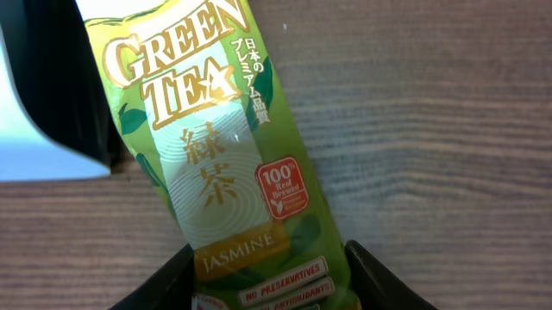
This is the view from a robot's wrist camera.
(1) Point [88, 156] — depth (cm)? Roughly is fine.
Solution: That's 10cm.
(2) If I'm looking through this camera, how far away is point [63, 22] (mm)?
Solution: 92mm or so.
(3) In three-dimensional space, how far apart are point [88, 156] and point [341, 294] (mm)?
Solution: That's roughly 98mm.
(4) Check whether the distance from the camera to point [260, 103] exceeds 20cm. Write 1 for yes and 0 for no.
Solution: 0
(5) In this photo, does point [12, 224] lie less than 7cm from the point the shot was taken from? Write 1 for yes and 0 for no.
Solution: 0
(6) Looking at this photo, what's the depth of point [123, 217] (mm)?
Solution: I'd say 123mm.
